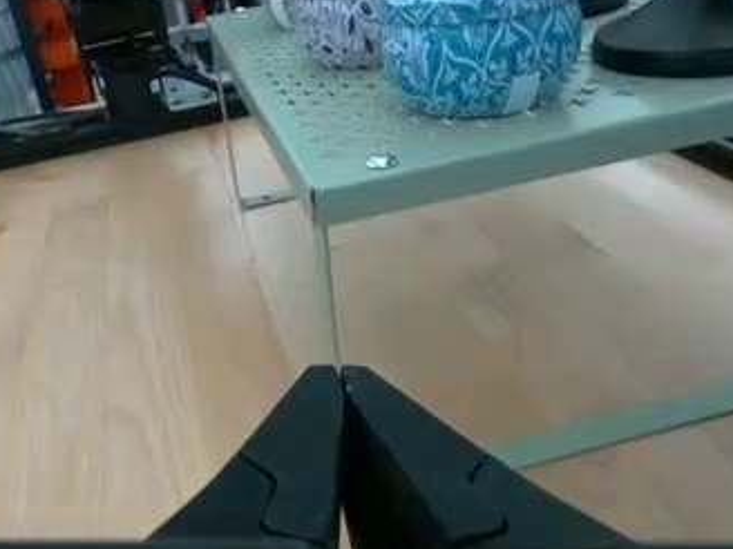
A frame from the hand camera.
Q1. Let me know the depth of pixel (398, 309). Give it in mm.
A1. I'd say 391 millimeters.

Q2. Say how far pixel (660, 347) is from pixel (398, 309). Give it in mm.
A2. About 124 millimeters, straight-line.

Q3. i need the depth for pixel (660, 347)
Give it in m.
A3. It's about 0.346 meters away.

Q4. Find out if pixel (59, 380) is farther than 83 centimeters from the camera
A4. No

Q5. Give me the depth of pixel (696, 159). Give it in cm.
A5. The camera is 51.7 centimeters from pixel (696, 159).

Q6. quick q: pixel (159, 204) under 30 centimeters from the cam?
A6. No

